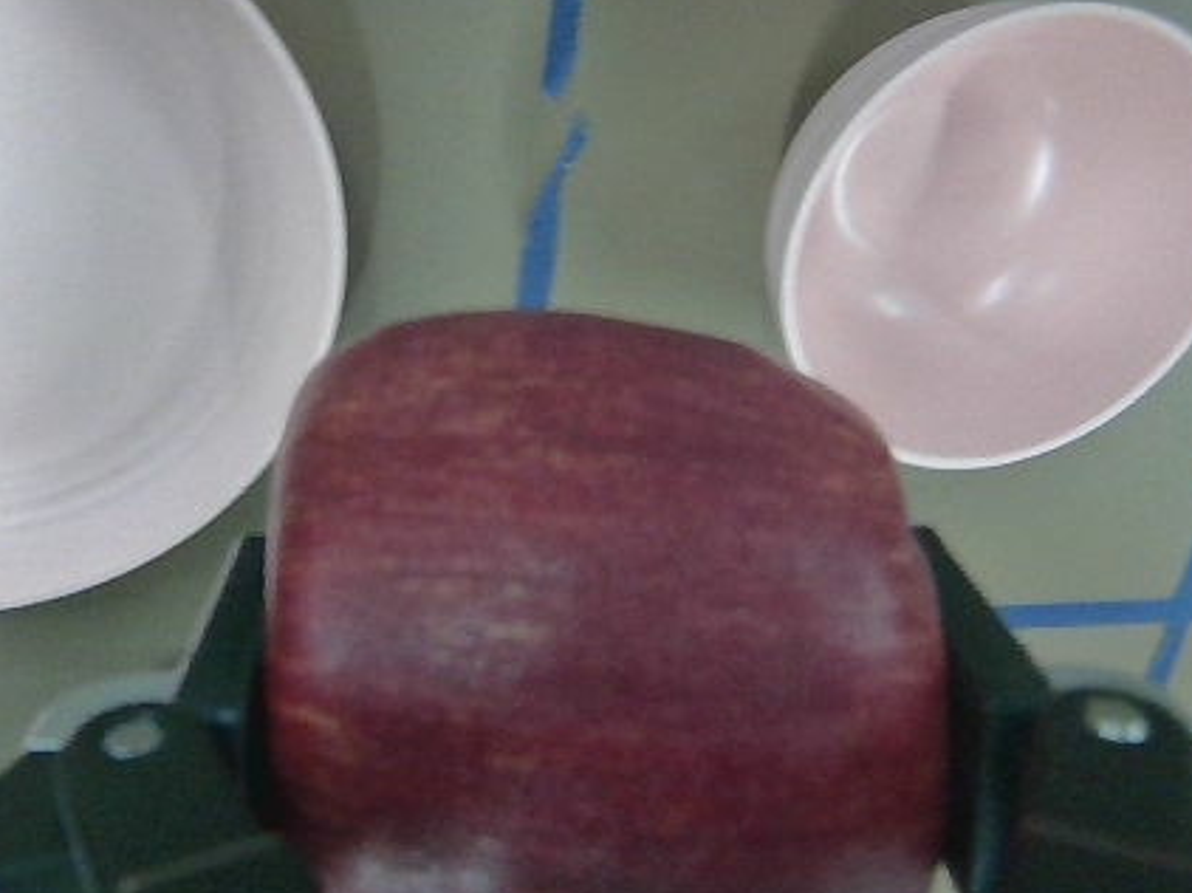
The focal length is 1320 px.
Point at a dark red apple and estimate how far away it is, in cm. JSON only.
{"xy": [608, 645], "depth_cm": 11.7}
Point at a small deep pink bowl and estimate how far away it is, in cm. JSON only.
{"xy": [1009, 219], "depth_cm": 37.1}
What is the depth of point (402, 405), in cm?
13.4
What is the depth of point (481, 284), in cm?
35.8
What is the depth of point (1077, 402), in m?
0.35
